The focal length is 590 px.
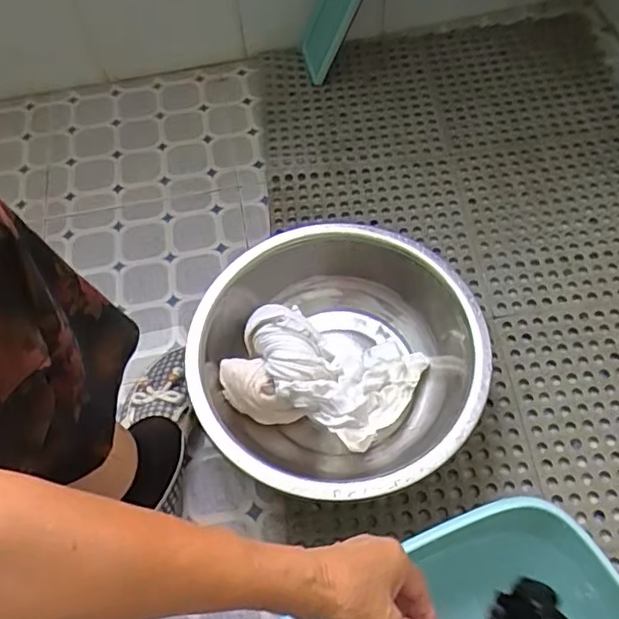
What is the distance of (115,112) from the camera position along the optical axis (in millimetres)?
1041

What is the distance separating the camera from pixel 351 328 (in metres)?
0.759

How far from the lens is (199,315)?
2.155ft

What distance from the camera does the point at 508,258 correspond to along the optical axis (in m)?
0.810

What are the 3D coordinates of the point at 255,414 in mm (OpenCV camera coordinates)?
(-62, 120, 670)

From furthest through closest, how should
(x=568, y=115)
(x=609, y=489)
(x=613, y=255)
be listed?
(x=568, y=115) > (x=613, y=255) > (x=609, y=489)

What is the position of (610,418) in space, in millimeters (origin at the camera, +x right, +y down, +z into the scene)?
(351, 127, 683)

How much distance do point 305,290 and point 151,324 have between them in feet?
0.737

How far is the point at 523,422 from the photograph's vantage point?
69.0 centimetres

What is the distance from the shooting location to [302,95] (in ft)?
3.230

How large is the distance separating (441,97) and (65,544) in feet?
2.884

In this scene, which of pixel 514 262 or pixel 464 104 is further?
pixel 464 104

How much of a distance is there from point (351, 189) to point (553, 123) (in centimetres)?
33.9

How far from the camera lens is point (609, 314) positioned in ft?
2.459

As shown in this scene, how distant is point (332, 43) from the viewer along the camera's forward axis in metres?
0.934

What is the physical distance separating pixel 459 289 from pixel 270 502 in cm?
33.0

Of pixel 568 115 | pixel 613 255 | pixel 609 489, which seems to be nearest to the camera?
pixel 609 489

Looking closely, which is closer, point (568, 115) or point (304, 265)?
point (304, 265)

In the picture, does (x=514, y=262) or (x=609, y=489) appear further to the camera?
(x=514, y=262)

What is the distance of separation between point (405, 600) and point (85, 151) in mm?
863

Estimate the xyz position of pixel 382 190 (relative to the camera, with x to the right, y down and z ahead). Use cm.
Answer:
(11.0, -17.8, 88.0)

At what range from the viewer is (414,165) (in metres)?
0.901

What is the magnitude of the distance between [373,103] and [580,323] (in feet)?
1.582
